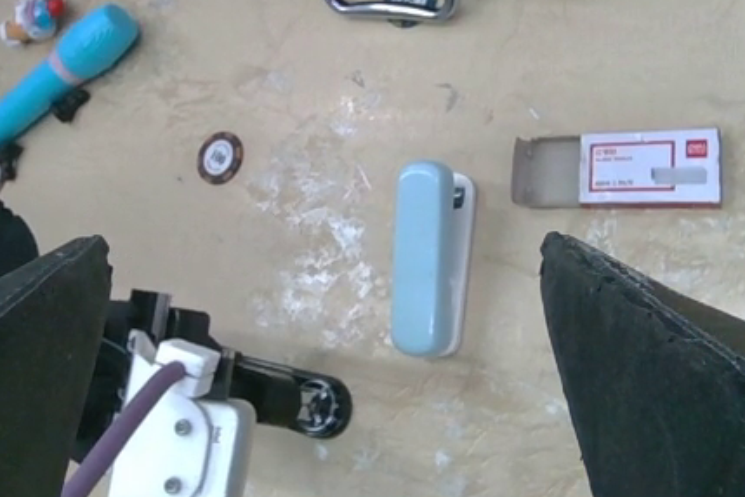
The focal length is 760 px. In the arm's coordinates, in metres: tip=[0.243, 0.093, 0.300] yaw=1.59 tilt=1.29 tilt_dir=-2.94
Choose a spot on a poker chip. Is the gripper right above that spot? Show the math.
Poker chip: pixel (223, 152)
Where the gripper would land: (619, 415)
Error right in the picture: about -0.248 m
Error up in the picture: about 0.195 m
Picture right, in the arm's axes = (cos(yaw), sin(yaw)) = (cos(1.59), sin(1.59)) = (-0.019, 1.000)
Picture up, in the arm's axes = (-sin(yaw), cos(yaw)) = (-1.000, -0.019)
Move = error right * picture right + error up * picture up = -0.248 * (-0.019, 1.000) + 0.195 * (-1.000, -0.019) = (-0.190, -0.252) m
Goal = tip + move = (0.243, 0.093) + (-0.190, -0.252) = (0.053, -0.159) m
Length of the move = sqrt((-0.190)^2 + (-0.252)^2) = 0.316 m
Lined up (within 0.02 m)? 0.316 >= 0.02, so no
